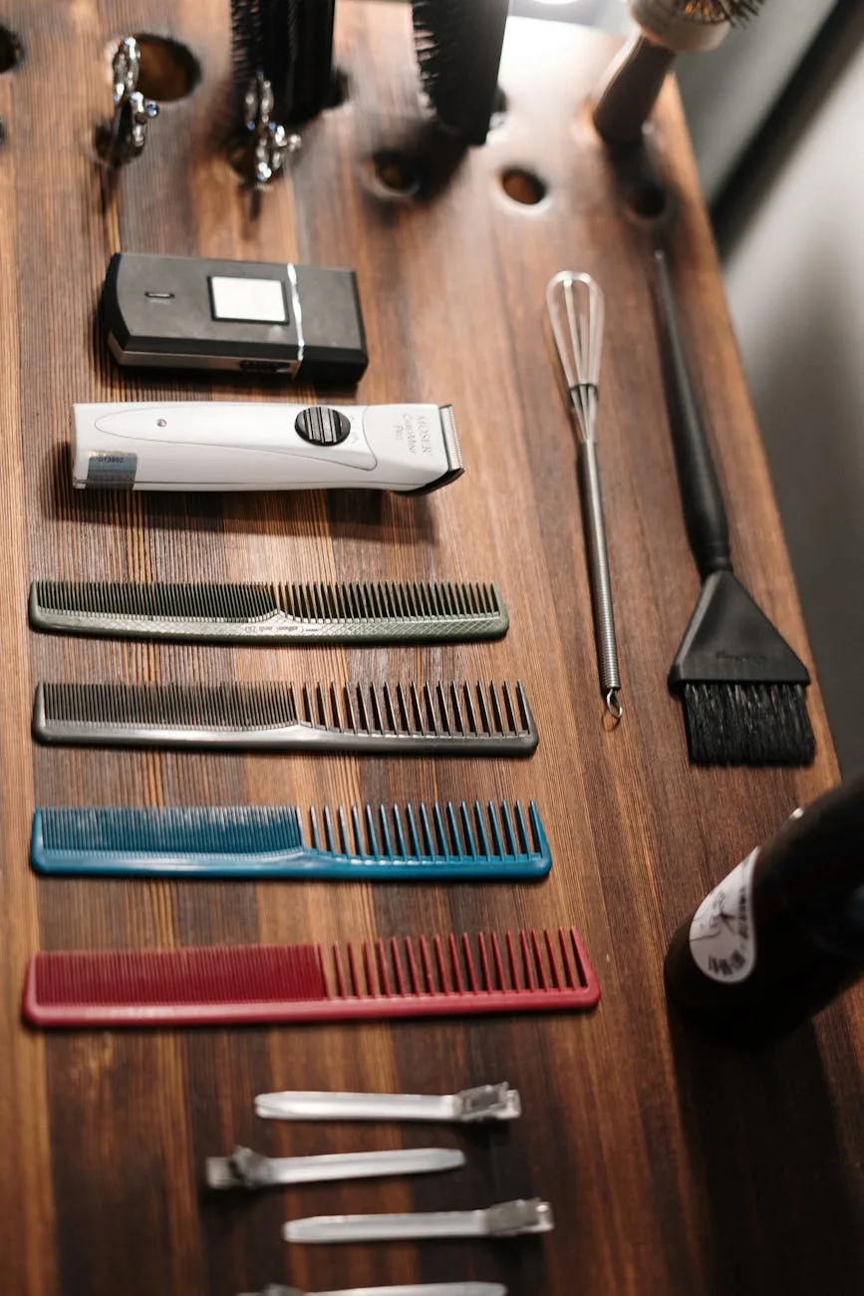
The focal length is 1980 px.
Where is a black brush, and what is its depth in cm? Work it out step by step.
Location: (724, 618)
Opposite edges: (655, 253), (755, 763)
Size in pixels = sqrt((755 - 655)^2 + (763 - 253)^2) = 520 px
Actual size ≈ 20.3 cm
Distance from the camera = focal length * actual size / size in pixels = 1980 * 20.3 / 520 = 77.3 cm
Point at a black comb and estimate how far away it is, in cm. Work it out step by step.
Location: (289, 718)
Opposite edges: (33, 714), (534, 726)
Size in pixels = sqrt((534 - 33)^2 + (726 - 714)^2) = 501 px
Actual size ≈ 18.0 cm
Distance from the camera = focal length * actual size / size in pixels = 1980 * 18.0 / 501 = 71.1 cm
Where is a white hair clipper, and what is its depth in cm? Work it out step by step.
Location: (266, 448)
Opposite edges: (72, 448), (460, 452)
Size in pixels = sqrt((460 - 72)^2 + (452 - 448)^2) = 388 px
Actual size ≈ 14.7 cm
Distance from the camera = focal length * actual size / size in pixels = 1980 * 14.7 / 388 = 75.0 cm
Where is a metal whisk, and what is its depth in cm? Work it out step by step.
Location: (582, 394)
Opposite edges: (570, 270), (617, 721)
Size in pixels = sqrt((617 - 570)^2 + (721 - 270)^2) = 453 px
Actual size ≈ 18.9 cm
Distance from the camera = focal length * actual size / size in pixels = 1980 * 18.9 / 453 = 82.6 cm
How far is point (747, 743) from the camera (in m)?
0.76
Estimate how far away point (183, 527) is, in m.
0.74
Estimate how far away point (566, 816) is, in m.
0.72
